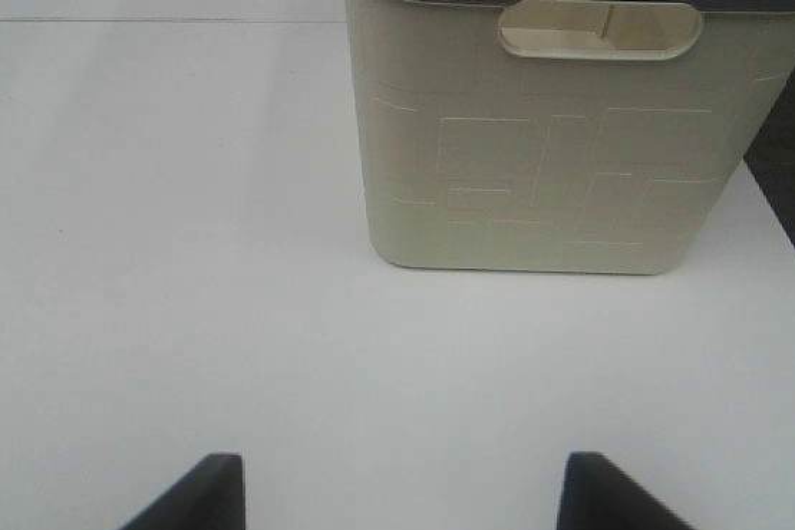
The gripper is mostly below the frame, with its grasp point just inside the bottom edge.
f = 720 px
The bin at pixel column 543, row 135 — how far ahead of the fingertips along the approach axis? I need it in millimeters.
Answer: 298 millimeters.
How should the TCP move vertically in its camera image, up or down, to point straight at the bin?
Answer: Up.
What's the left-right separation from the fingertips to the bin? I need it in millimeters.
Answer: 83 millimeters right.
